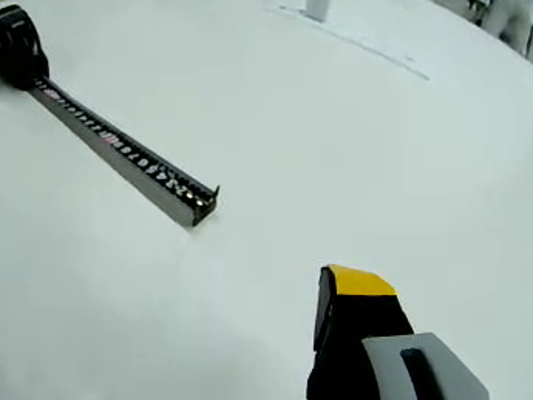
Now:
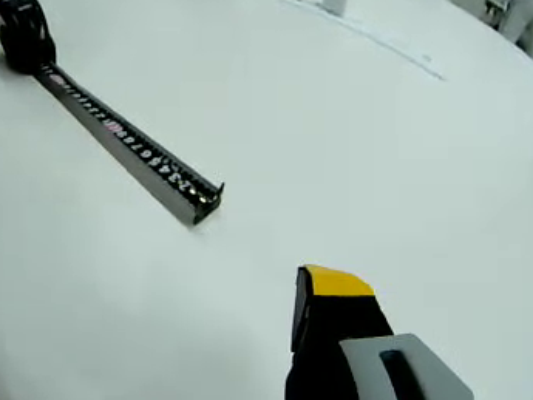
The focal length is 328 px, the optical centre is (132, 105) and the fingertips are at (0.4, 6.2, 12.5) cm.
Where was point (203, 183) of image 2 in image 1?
[199, 187]
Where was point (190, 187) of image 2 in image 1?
[187, 192]
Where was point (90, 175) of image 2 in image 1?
[85, 183]
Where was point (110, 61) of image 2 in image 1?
[102, 74]
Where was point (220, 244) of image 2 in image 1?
[218, 245]
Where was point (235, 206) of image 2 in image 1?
[231, 207]
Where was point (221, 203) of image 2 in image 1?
[218, 205]
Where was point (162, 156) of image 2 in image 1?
[159, 164]
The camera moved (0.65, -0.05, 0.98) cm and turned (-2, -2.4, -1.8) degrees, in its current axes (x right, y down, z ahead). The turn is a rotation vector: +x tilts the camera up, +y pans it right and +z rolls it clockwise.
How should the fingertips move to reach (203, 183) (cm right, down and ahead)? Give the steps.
In image 1: (199, 187)
Lens distortion: small
Corrected for the turn = (199, 187) rotated by (2, 2.4, 1.8) degrees = (210, 178)
Disparity in x = 210 − 203 = 7 px, too small to triangulate
Estimated depth ≈ 20.3 cm
Right of the camera ≈ 4.6 cm
Down from the camera ≈ 5.0 cm
Offset = (right, down, depth) − fingertips = (4.6, 5.0, 20.3) − (0.4, 6.2, 12.5) = (4.2, -1.2, 7.8) cm
Is that point where the fingertips would close? no
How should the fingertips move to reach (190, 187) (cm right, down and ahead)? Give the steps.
In image 1: (187, 192)
Lens distortion: small
Corrected for the turn = (187, 192) rotated by (2, 2.4, 1.8) degrees = (198, 182)
Disparity in x = 198 − 190 = 8 px, too small to triangulate
Estimated depth ≈ 20.1 cm
Right of the camera ≈ 3.7 cm
Down from the camera ≈ 5.2 cm
Offset = (right, down, depth) − fingertips = (3.7, 5.2, 20.1) − (0.4, 6.2, 12.5) = (3.3, -1.0, 7.6) cm
Is that point where the fingertips would close? no
